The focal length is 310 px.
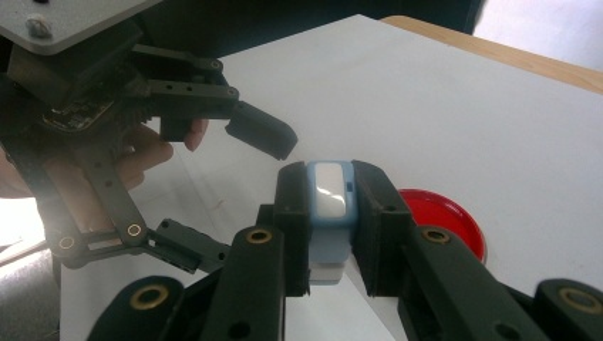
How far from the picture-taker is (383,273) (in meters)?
0.075

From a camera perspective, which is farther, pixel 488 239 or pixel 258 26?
pixel 258 26

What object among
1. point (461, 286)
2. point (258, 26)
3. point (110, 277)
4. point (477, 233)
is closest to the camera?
point (461, 286)

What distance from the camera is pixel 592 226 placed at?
205mm

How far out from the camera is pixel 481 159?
261mm

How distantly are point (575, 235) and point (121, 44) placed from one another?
281 mm

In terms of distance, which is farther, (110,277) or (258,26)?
(258,26)

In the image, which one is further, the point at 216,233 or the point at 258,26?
the point at 258,26

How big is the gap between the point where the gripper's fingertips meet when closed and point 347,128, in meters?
0.209

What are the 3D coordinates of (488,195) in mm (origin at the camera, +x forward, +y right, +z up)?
(233, 142, -19)

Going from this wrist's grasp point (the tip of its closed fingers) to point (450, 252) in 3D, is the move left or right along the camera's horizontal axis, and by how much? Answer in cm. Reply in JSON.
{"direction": "right", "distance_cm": 2.2}

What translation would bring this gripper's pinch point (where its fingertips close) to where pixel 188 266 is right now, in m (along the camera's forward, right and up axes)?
(0.017, -0.056, -0.034)

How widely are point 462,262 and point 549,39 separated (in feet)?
5.663

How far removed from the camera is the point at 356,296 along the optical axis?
18.6cm

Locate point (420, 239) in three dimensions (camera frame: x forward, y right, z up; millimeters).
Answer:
(69, 27, -16)

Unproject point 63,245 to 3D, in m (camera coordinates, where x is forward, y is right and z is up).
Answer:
(0.113, -0.087, -0.028)

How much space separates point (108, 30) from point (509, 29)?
1.766 meters

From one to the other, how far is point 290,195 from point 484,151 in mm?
249

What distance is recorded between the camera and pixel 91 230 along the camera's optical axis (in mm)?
123

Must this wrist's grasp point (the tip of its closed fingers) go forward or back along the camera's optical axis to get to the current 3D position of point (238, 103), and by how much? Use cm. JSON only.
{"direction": "forward", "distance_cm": 6.1}

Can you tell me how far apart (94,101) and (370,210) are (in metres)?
0.131

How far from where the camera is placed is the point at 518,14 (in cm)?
136.2

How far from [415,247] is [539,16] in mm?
1720

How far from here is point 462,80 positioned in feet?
1.174

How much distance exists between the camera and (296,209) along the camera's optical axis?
75 millimetres

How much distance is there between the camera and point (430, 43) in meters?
0.438

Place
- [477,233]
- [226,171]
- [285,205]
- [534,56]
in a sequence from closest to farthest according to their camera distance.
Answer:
[285,205]
[477,233]
[226,171]
[534,56]
